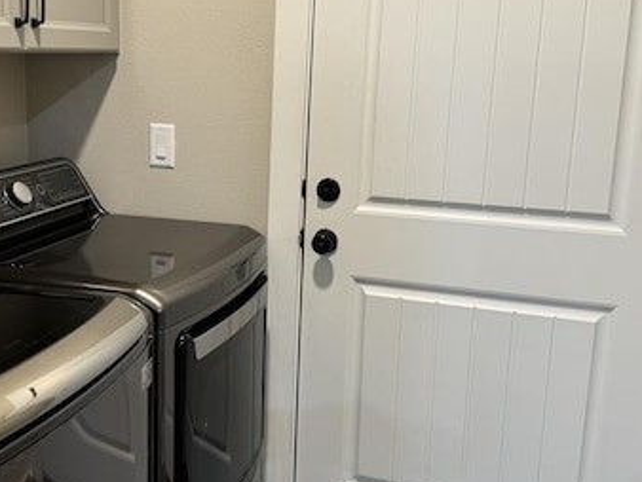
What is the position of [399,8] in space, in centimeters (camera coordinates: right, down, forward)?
(19, -57, 206)

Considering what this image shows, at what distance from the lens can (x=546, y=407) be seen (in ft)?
7.19

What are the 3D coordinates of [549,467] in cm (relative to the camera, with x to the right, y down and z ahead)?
(58, 58, 222)

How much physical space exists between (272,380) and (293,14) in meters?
0.98

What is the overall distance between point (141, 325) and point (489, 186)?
38.4 inches

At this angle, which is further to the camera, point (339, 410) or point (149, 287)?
point (339, 410)

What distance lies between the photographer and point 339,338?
2.27 meters

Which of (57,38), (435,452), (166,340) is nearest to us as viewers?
(166,340)

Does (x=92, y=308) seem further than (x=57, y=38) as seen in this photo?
No

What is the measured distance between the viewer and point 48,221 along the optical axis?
83.6 inches

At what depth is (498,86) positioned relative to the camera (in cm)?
204

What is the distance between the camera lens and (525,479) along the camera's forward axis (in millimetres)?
2239

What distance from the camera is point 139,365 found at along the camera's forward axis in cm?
153

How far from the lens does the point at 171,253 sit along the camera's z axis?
1928 mm

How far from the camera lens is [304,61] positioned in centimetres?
212

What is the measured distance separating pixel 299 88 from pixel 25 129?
850 mm

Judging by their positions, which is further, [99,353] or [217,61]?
[217,61]

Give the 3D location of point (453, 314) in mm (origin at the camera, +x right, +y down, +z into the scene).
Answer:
(332, 185, 2191)

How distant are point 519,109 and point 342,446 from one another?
40.0 inches

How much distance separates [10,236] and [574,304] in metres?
1.38

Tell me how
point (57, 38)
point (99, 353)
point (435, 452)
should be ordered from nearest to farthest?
point (99, 353) < point (57, 38) < point (435, 452)

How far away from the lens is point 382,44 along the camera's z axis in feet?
6.85

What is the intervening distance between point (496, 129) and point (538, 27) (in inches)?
10.0
